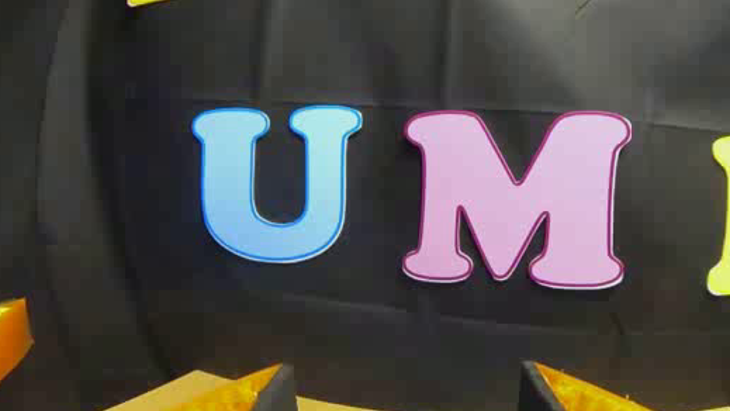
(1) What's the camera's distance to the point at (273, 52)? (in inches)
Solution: About 32.7 inches
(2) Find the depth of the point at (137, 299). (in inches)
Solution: About 37.1 inches
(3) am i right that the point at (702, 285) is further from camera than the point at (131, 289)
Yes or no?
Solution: No
